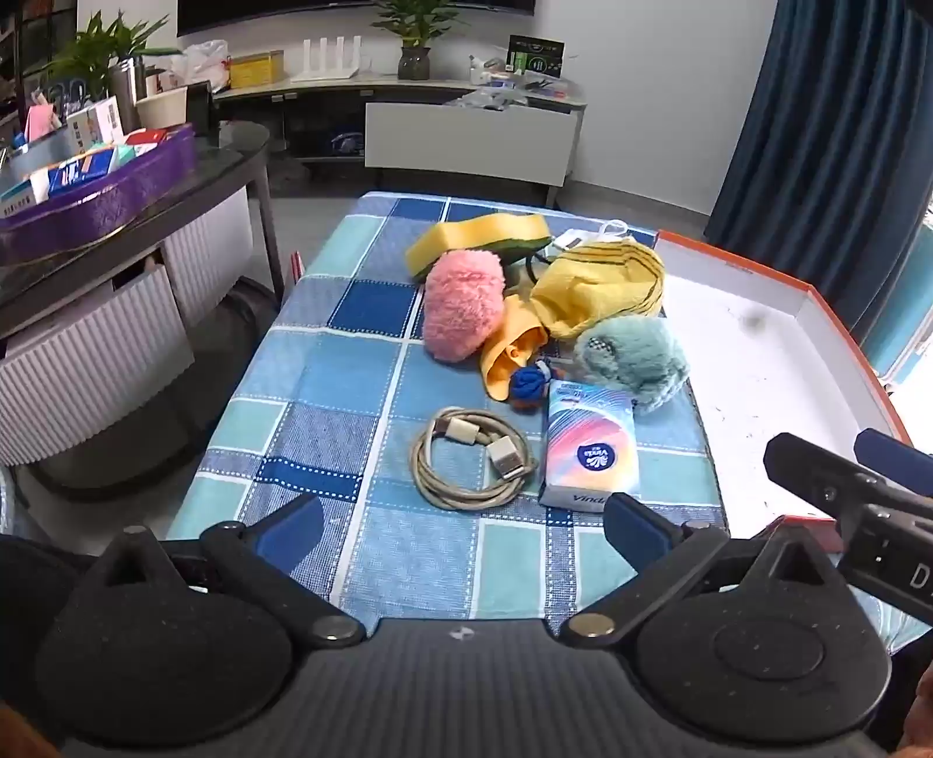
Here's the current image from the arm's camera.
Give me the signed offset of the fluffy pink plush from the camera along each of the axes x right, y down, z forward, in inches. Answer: (0.0, -2.7, 10.1)
